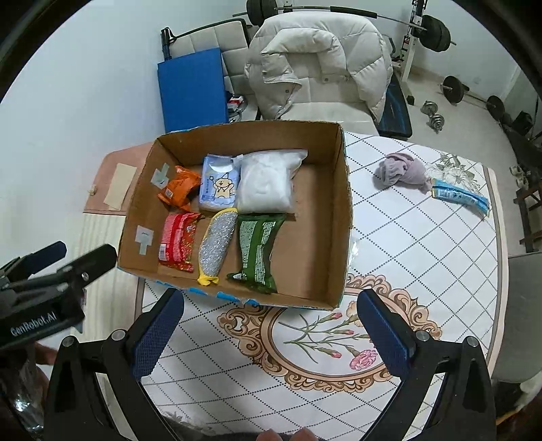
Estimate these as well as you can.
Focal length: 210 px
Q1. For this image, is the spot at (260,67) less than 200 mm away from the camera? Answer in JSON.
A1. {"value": false}

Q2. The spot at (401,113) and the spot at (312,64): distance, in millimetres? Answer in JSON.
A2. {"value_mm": 836}

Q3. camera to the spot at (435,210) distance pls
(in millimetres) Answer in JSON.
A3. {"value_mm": 303}

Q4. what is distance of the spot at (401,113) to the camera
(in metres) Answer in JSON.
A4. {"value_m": 1.015}

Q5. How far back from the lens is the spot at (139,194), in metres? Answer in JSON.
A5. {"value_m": 0.313}

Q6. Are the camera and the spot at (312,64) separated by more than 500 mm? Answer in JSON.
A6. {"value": true}

